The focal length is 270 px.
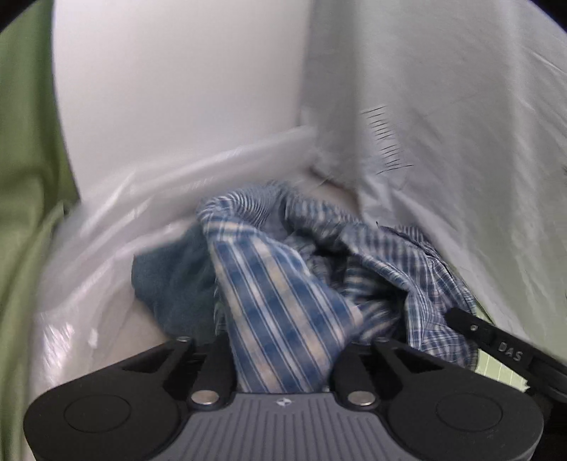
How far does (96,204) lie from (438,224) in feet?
1.604

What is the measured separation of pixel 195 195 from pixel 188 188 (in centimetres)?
1.6

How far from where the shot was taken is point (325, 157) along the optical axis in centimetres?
44.9

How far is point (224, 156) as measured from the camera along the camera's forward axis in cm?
31.4

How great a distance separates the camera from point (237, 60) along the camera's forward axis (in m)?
0.288

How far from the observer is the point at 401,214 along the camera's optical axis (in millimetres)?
412

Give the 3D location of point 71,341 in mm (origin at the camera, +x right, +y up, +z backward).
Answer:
(-214, -88, -184)

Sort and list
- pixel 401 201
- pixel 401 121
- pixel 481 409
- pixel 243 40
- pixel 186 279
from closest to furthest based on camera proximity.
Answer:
pixel 481 409, pixel 186 279, pixel 243 40, pixel 401 121, pixel 401 201

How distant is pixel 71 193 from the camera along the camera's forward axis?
0.215 meters

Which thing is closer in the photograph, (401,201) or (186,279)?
(186,279)

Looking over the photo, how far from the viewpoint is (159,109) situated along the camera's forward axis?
0.250 meters

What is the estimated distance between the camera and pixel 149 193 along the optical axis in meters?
0.272

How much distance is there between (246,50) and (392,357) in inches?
15.63

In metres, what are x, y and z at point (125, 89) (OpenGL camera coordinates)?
(-0.175, 0.178, -0.203)

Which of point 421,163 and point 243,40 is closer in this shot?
point 243,40

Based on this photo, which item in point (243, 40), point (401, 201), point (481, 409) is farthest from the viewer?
point (401, 201)

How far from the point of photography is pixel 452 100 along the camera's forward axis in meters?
0.264

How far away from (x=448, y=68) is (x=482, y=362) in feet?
1.438

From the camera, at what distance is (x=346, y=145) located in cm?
40.8

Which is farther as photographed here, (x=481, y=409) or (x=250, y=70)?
(x=250, y=70)

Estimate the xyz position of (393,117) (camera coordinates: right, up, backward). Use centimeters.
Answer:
(16.6, 20.8, -33.7)

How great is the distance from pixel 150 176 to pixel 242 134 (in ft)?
0.539

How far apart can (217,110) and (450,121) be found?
0.334 m
